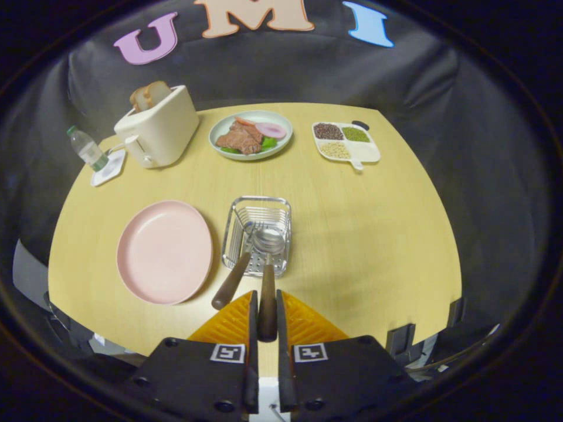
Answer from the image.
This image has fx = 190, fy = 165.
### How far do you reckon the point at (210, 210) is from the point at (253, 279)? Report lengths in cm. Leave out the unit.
17.1

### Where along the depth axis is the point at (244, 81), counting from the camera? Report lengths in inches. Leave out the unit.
21.3

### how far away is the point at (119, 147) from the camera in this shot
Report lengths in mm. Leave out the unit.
473

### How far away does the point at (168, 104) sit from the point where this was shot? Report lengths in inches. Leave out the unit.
12.1

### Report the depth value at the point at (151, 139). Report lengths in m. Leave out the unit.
0.314

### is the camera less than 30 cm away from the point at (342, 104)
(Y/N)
N

